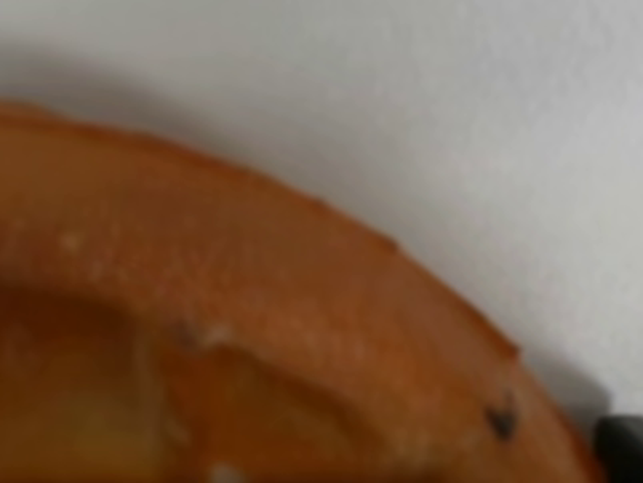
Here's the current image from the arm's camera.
(1) Point x=35, y=91 — depth?
Solution: 0.091 meters.
(2) Could you estimate how far point x=215, y=240 is from the camera?
Solution: 0.075 meters.
(3) What's the range from the camera to point x=131, y=303?
Solution: 0.073 meters.
(4) What's the straight distance from point x=323, y=256 over to point x=50, y=343?
Solution: 0.023 meters.
(5) distance camera point x=402, y=365
Solution: 0.076 meters.
